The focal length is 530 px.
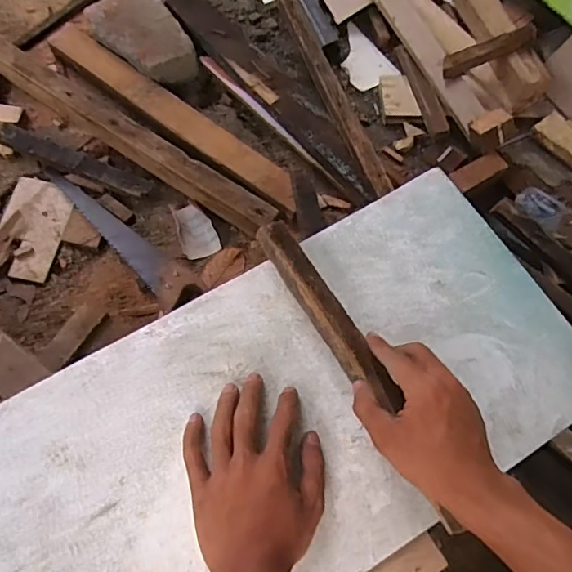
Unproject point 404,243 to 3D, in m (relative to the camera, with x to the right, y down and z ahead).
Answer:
(0.122, -0.043, 0.546)

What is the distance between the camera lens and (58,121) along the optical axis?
929 mm

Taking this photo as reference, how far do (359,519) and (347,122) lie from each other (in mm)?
608

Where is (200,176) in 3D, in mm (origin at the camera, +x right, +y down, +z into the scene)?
(-135, -172, 832)

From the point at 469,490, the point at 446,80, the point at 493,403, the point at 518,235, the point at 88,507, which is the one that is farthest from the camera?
the point at 446,80

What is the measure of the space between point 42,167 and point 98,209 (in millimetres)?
131

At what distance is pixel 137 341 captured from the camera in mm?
496

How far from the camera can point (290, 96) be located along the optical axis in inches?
35.24

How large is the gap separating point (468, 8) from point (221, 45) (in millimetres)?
457

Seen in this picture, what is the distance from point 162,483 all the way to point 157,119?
656mm

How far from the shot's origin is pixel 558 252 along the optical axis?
2.696 feet

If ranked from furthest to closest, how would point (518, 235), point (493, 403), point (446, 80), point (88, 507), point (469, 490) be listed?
point (446, 80) > point (518, 235) > point (493, 403) > point (88, 507) > point (469, 490)

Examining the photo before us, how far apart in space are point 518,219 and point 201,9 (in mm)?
655

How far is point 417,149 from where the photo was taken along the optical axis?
92.8 cm

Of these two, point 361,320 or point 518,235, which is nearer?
point 361,320

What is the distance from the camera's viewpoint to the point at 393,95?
96.1 cm

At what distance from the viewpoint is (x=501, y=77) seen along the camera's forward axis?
3.111 ft

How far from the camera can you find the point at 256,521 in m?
0.398

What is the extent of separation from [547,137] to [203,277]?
2.133 feet

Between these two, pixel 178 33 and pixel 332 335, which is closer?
pixel 332 335

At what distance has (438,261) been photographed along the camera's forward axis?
0.540 m

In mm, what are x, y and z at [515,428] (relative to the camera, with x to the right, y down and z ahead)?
(208, 129, 479)

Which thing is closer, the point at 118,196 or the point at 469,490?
the point at 469,490
